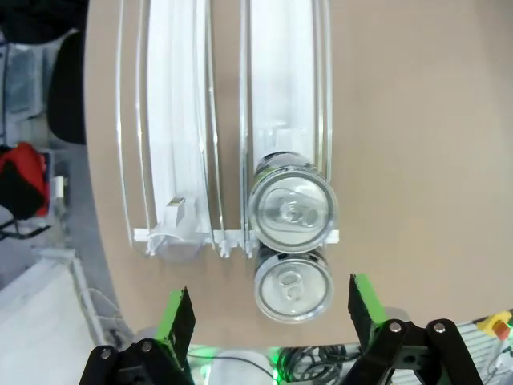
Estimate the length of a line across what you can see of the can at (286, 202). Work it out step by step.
Real span ~ 5.4 cm
Opposite edges: (249, 199), (336, 206)
Span in pixels = sqrt((336 - 249)**2 + (206 - 199)**2) = 87 px
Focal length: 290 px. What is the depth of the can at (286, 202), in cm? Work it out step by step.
Distance from the camera = focal length * real span / span in pixels = 290 * 5.4 / 87 = 18.0 cm
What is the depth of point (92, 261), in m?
1.38
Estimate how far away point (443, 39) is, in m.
0.27
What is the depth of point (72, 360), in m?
1.23
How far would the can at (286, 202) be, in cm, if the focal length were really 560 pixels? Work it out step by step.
Distance from the camera = focal length * real span / span in pixels = 560 * 5.4 / 87 = 34.8 cm
